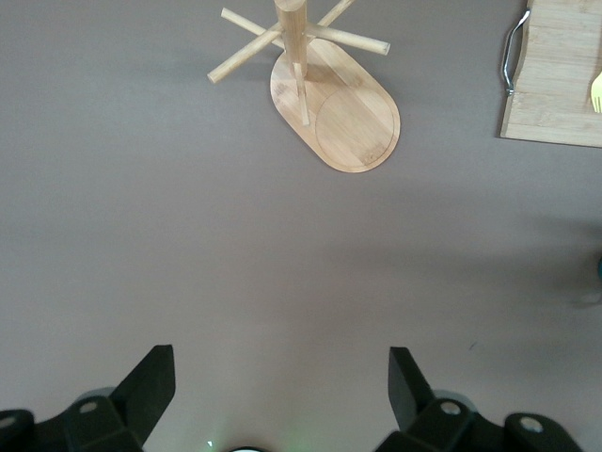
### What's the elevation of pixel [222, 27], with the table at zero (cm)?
0.0 centimetres.

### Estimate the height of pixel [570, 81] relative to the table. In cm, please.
1.7 centimetres.

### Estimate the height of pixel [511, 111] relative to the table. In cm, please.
1.6 centimetres.

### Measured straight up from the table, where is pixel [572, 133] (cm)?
1.6 centimetres.

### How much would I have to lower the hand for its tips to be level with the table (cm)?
43.6 centimetres.

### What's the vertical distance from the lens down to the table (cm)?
58.2 centimetres.

